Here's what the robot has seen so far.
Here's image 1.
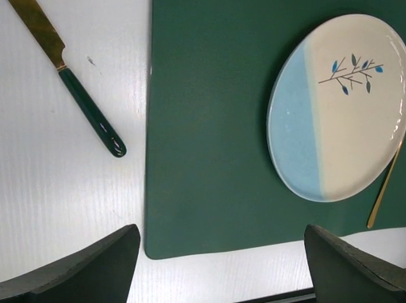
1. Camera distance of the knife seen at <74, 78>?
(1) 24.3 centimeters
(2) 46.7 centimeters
(1)
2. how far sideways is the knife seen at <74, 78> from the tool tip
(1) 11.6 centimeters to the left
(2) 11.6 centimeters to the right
(1)
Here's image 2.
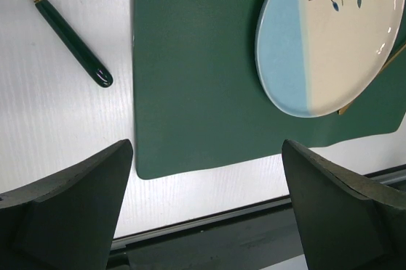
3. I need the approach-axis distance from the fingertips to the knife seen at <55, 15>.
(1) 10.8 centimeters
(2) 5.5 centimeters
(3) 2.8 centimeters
(1)
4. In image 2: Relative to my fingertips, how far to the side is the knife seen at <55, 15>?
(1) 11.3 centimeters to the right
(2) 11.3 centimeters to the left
(2)
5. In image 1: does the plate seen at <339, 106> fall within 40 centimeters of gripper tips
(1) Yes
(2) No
(1)
